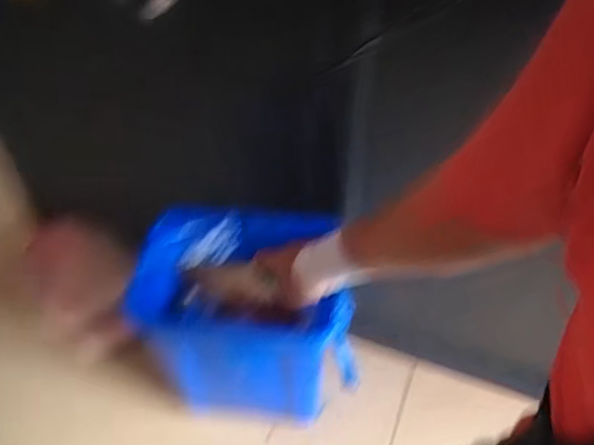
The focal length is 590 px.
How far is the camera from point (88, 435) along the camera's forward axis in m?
1.21

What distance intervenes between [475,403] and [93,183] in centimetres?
103.3

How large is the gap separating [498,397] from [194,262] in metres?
0.74

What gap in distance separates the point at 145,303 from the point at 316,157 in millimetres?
684

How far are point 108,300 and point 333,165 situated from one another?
26.29 inches

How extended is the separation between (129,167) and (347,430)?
31.01 inches

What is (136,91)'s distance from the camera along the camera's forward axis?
3.768 feet

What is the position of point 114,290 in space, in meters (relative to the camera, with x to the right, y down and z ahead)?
(-0.416, 0.156, 1.339)

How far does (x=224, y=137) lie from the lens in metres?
1.38

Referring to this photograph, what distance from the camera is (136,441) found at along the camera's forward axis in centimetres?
121.1

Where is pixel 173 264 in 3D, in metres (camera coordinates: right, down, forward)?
(-0.224, 0.077, 1.063)

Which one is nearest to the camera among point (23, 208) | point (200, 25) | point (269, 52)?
point (200, 25)

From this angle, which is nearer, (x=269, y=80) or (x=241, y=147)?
(x=269, y=80)

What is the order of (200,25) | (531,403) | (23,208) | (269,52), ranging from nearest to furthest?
(200,25) < (269,52) < (531,403) < (23,208)

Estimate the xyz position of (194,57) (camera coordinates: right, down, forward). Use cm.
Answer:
(-19.1, -30.7, 108.8)

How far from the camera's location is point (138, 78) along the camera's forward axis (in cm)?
111.3

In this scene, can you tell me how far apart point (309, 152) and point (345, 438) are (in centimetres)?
70.5

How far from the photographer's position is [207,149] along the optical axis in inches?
55.73

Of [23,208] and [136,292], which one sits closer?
[136,292]

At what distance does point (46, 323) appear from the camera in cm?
130.7

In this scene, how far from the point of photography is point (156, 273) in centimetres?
105.1

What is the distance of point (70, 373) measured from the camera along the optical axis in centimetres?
130.9

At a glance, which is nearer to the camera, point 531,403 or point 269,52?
point 269,52
